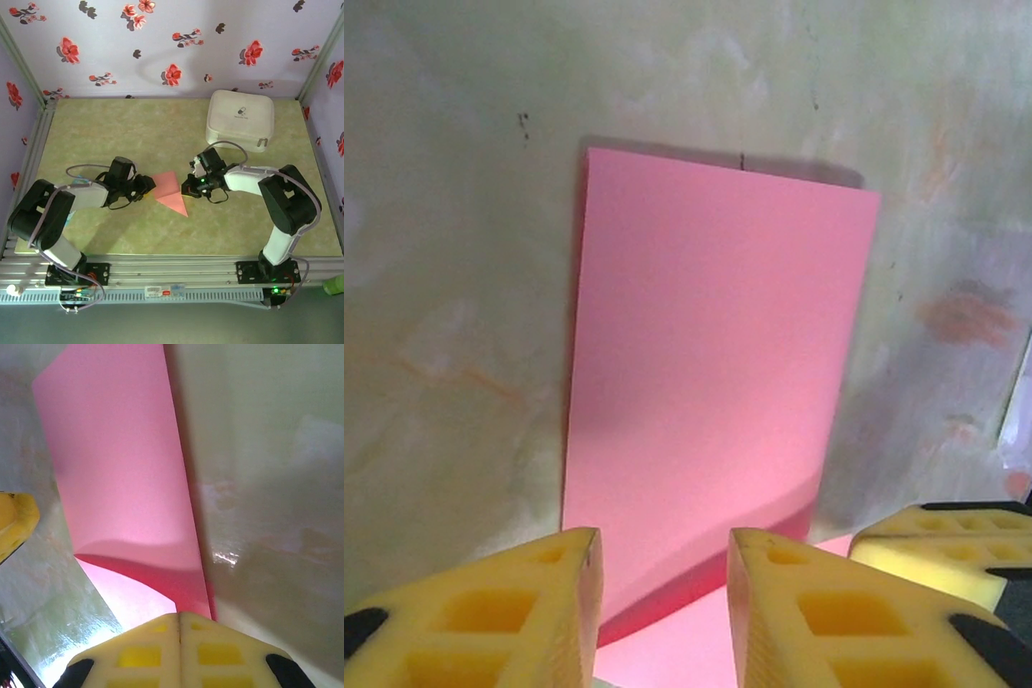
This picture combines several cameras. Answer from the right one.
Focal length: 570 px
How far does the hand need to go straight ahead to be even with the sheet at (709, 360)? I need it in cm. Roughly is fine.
About 4 centimetres
